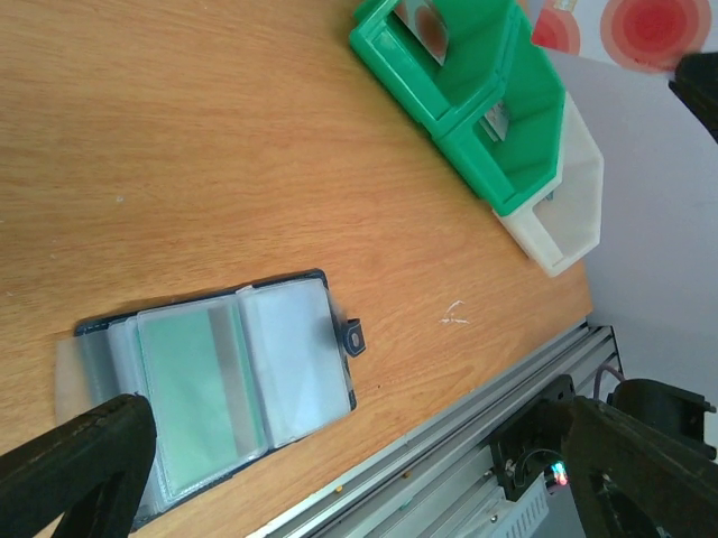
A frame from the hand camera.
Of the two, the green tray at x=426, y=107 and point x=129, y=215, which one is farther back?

The green tray at x=426, y=107

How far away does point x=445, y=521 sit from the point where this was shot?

0.364 m

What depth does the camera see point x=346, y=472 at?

0.306 m

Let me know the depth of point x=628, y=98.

0.636 m

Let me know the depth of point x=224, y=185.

0.275 m

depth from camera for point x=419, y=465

0.360 m

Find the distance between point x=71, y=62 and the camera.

0.226 m

